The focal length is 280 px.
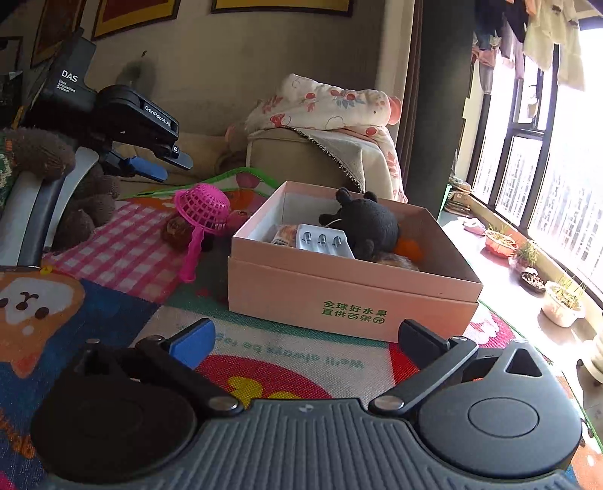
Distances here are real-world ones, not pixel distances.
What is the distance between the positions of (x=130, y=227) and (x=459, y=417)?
0.400 metres

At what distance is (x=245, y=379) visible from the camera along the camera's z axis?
0.556ft

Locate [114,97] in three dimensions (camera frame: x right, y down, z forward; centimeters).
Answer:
(-14.1, -11.5, 14.8)

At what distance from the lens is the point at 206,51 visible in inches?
42.60

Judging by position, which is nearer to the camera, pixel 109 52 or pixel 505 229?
pixel 109 52

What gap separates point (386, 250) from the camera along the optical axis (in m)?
0.297

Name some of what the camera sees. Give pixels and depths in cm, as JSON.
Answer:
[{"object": "snack packet", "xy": [175, 228], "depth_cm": 31.8}, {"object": "box", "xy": [350, 286], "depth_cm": 19.7}]

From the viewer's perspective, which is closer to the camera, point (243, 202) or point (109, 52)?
point (243, 202)

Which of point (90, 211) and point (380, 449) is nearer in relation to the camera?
point (380, 449)

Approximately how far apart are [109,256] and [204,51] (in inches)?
52.97

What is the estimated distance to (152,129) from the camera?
0.643 feet

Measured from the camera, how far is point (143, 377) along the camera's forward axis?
0.246 feet

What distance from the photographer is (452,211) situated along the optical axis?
9.604 ft

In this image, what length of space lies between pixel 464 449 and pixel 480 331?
10.14 inches

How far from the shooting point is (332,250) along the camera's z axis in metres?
0.265

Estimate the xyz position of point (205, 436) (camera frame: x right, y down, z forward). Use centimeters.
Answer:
(-2.0, 3.6, 4.4)

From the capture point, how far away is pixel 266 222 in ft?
0.962

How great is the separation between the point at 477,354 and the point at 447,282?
0.393 feet
